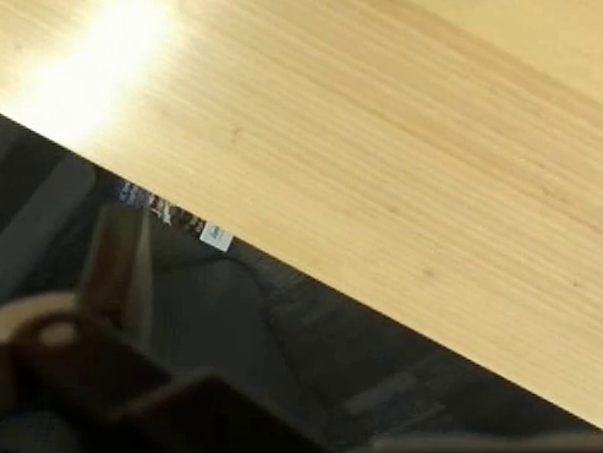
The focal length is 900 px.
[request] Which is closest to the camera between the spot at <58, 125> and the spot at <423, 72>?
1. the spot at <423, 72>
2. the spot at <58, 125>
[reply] 1. the spot at <423, 72>
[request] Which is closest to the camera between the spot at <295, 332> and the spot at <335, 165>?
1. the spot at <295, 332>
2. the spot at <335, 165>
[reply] 2. the spot at <335, 165>
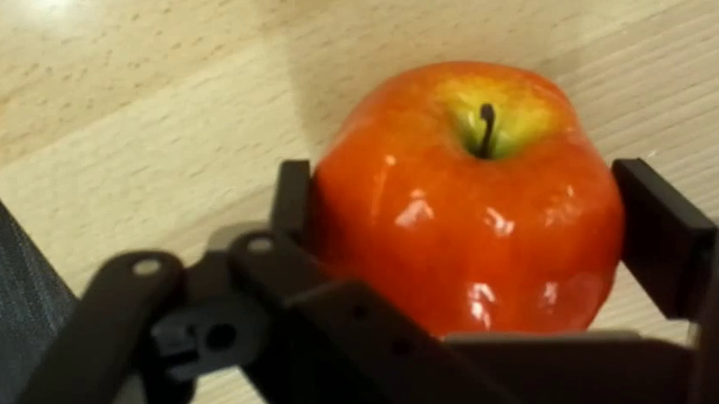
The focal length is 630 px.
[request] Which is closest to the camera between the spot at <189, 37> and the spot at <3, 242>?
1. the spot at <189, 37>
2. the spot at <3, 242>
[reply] 1. the spot at <189, 37>
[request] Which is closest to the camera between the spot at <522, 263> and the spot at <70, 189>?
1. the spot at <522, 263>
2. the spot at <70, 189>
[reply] 1. the spot at <522, 263>
